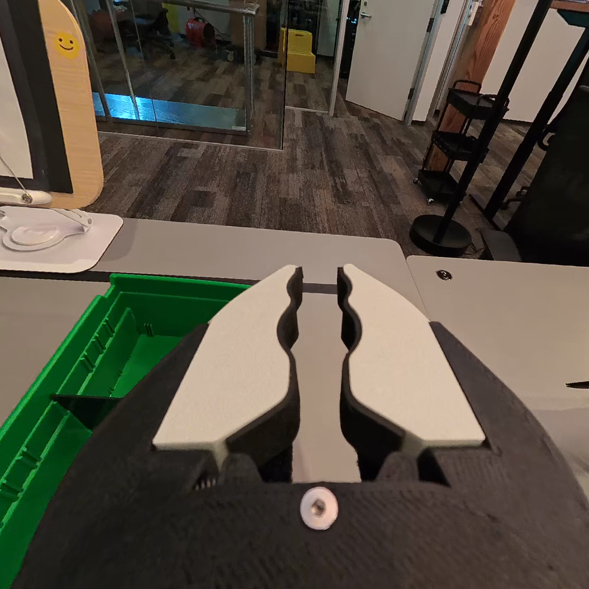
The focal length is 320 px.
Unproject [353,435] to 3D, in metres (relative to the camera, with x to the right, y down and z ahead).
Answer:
(0.014, 0.033, 0.074)

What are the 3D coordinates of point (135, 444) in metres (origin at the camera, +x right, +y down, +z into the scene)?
(-0.031, 0.030, 0.067)

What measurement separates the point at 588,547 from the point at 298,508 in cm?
4.5

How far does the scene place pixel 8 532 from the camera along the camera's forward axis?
0.897 feet

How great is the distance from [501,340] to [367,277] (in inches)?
21.93

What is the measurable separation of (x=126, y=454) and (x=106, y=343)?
368 mm

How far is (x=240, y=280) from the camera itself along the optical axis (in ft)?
1.813

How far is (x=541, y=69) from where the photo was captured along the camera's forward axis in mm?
3731

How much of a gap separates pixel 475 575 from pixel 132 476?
58mm

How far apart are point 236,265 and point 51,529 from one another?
0.533 metres

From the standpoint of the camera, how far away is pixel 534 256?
989 millimetres

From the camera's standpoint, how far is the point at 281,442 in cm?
7.5

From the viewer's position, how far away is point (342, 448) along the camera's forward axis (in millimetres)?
370

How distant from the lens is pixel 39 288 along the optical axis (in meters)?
0.505

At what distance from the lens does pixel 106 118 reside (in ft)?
9.417

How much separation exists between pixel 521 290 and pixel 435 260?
192mm

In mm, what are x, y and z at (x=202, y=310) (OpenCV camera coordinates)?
(-117, 20, 425)

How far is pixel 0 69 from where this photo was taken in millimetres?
379
